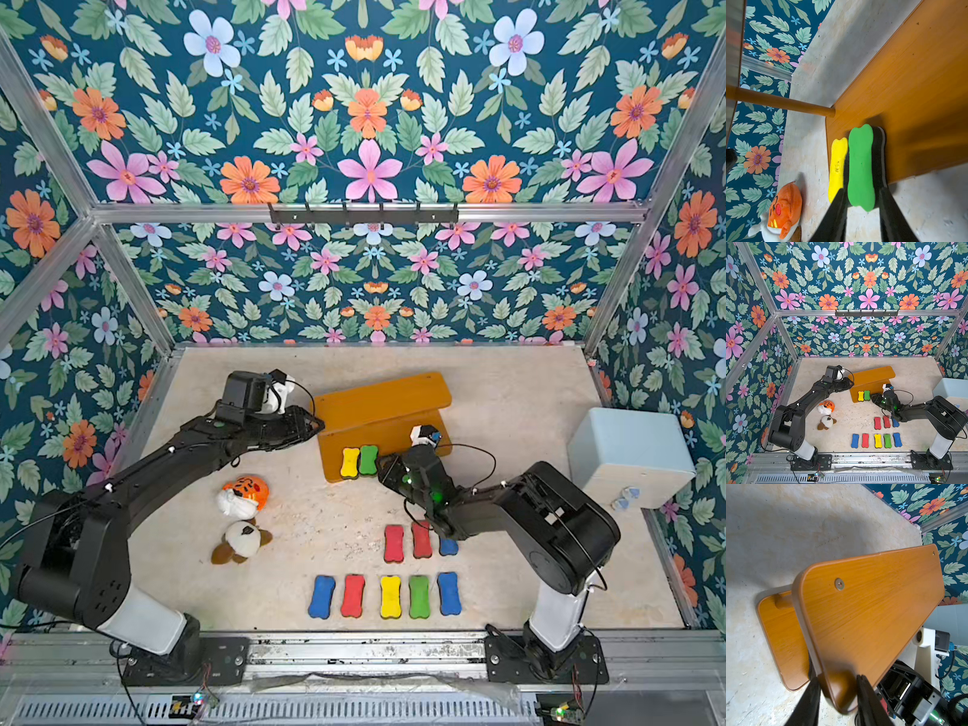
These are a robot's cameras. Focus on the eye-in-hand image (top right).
From the tips of the fingers, how far is it to the green eraser located at (860,165)? (Unit: meters) Number only. -> 0.036
which way to nudge the arm for the yellow eraser located at (837,167), left or right -> left
How far should I advance the hand so its fingertips are level with the yellow eraser located at (837,167)? (Unit: meters) Number only. -> 0.056
